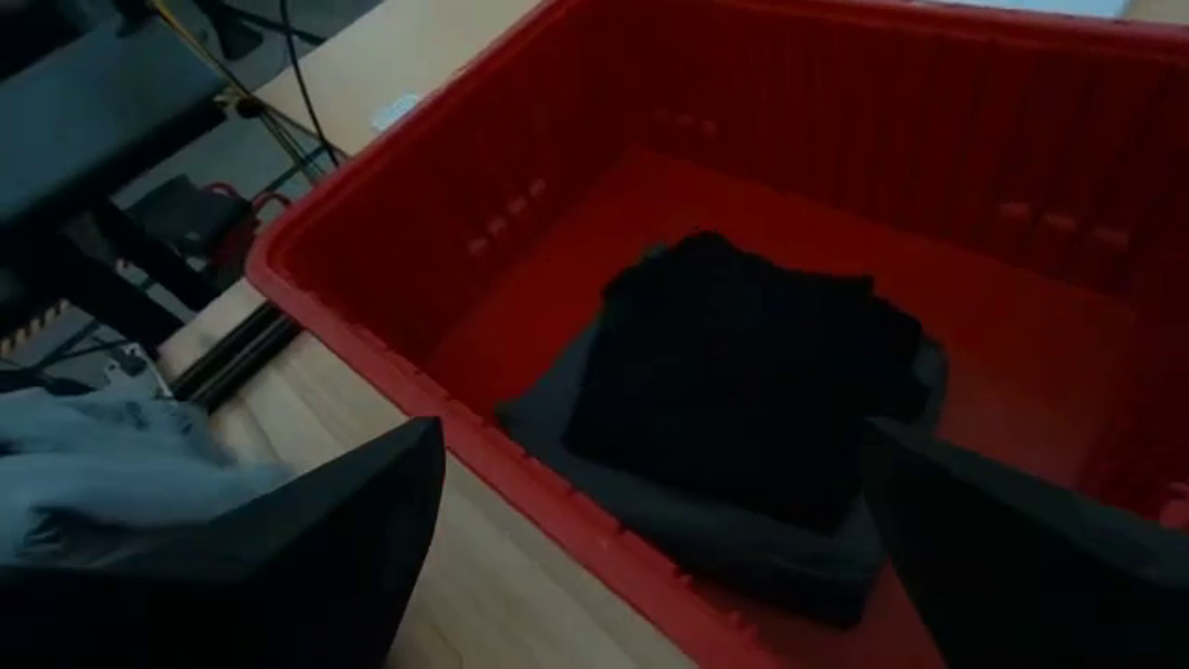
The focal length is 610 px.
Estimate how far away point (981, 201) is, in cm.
47.8
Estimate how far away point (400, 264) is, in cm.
55.3
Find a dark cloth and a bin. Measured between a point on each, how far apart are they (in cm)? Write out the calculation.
Dark cloth: pixel (753, 352), depth ≈ 46.0 cm
Bin: pixel (939, 147), depth ≈ 47.1 cm
Gap across the image ≈ 21.7 cm
Depth gap = 47.1 − 46.0 = 1.1 cm
Total distance = √(gap across the image² + depth gap²) = √(21.7² + 1.1²) = 21.7 cm
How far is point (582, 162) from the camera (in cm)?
66.6
